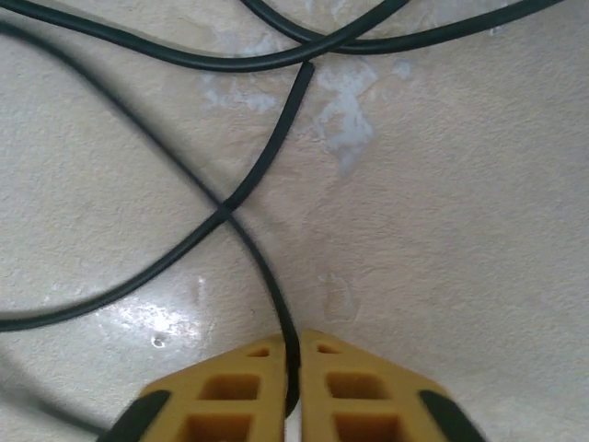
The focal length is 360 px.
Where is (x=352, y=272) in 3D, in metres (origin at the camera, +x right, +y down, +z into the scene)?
(0.015, 0.013, 0.092)

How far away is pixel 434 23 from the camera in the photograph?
82 millimetres

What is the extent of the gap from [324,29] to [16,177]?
84 millimetres

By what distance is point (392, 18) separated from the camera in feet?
0.27

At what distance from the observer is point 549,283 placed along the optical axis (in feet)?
0.30

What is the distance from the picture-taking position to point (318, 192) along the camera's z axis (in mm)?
89

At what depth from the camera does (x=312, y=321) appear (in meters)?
0.09

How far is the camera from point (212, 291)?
9.4 centimetres

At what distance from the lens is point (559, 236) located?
0.09m

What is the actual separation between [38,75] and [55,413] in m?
0.09

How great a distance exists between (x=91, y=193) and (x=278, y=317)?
57mm

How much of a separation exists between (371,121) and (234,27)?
0.126 ft

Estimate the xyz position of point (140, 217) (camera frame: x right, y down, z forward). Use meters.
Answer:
(-0.038, 0.000, 0.091)

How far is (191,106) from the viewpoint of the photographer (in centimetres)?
8.6

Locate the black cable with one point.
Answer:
[225,214]
